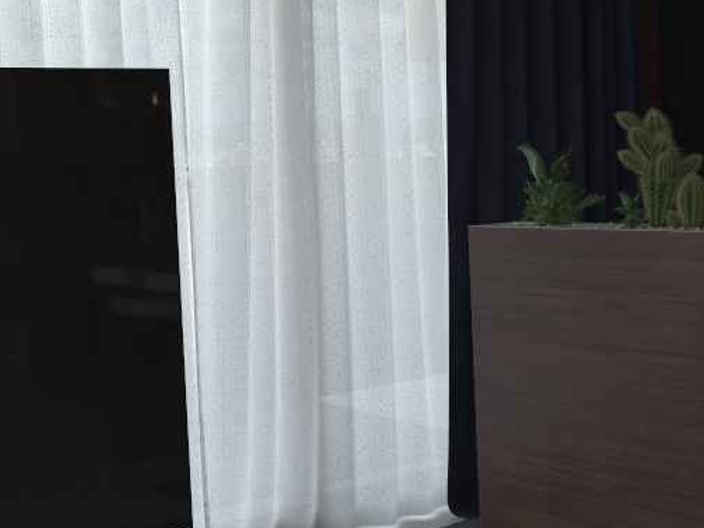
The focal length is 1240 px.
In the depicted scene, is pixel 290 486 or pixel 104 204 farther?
pixel 290 486

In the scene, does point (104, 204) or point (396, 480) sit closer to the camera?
point (104, 204)

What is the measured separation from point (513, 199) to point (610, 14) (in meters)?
0.78

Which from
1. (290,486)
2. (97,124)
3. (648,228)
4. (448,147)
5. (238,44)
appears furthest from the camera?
(448,147)

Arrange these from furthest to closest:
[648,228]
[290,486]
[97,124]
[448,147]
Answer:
[448,147], [290,486], [648,228], [97,124]

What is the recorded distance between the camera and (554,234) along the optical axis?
2.84 m

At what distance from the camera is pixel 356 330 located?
151 inches

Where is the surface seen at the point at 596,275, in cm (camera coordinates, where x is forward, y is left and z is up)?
(275, -53, -2)

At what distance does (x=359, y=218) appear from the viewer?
3.80 meters

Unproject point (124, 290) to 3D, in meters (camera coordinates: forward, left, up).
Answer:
(1.82, 0.33, -0.04)

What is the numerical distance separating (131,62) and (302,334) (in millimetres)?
933

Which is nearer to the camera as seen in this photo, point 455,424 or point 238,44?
point 238,44

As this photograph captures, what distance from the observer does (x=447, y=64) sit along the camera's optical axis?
153 inches

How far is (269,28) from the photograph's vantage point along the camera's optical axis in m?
3.53

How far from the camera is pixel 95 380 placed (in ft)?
5.88

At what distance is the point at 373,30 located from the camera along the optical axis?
3723 mm

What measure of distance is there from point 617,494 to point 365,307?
4.08ft

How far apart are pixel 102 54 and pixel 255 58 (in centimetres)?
50

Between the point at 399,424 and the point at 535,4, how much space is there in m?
1.45

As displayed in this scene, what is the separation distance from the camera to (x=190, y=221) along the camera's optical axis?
11.2 feet

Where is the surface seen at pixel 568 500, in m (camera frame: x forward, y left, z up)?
(2.88, -0.49, -0.54)

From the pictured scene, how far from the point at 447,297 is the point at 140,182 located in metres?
2.23

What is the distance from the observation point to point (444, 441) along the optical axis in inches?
158
